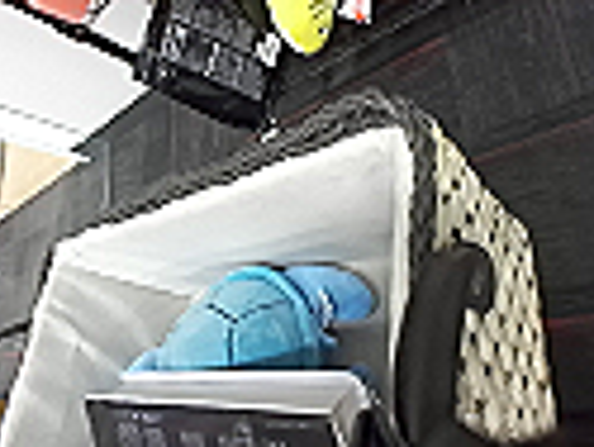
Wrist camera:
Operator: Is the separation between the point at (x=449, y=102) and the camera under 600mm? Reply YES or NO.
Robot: NO
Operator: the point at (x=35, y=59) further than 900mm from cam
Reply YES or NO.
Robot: YES
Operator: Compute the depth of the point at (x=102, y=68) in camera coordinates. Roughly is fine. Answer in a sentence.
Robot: As far as I can tell, the point at (x=102, y=68) is 1439mm from the camera.
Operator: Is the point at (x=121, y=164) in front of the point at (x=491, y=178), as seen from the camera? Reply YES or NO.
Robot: NO
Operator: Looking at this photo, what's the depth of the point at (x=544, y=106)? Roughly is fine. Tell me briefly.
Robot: The point at (x=544, y=106) sits 729mm from the camera.
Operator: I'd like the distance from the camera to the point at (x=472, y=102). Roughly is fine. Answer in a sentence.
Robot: Along the camera's viewing axis, the point at (x=472, y=102) is 821mm out.
